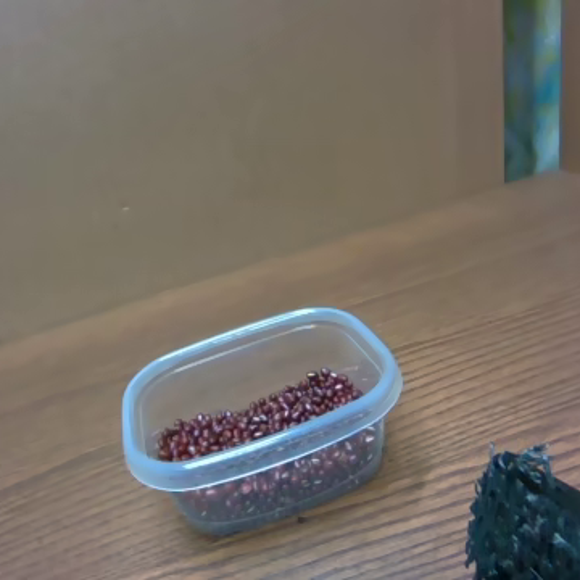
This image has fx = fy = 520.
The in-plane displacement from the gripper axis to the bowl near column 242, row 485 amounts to 0.6 cm right and 13.7 cm down.
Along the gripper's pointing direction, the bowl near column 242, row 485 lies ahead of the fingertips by 13.4 cm.
